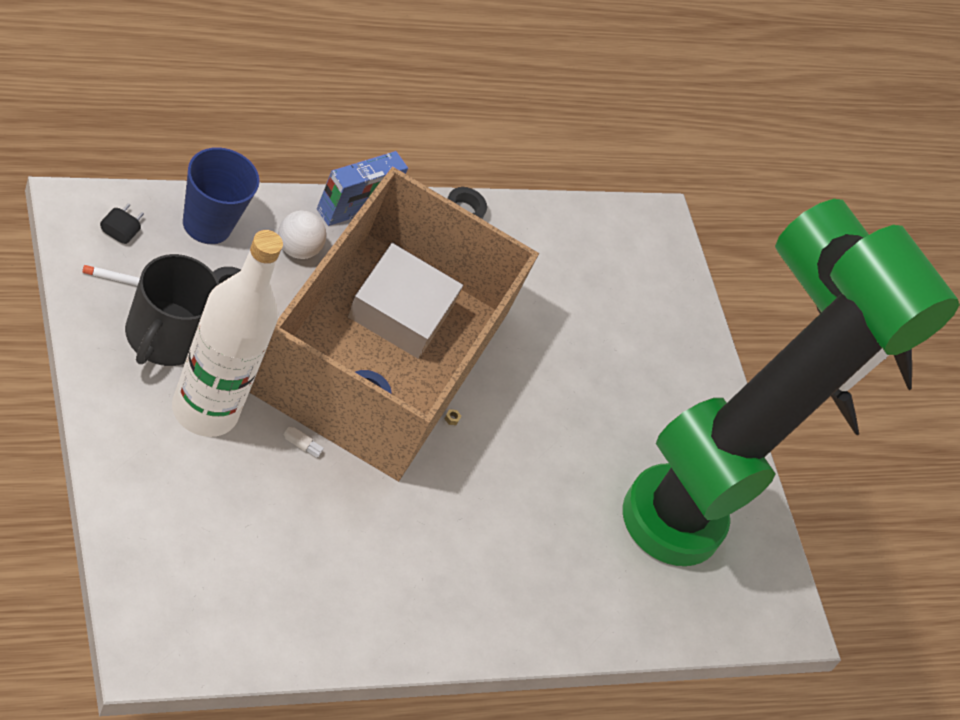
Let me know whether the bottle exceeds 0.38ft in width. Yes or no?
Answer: no
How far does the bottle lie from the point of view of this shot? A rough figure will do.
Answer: The bottle sits about 8ft away.
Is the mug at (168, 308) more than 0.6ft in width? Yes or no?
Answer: no
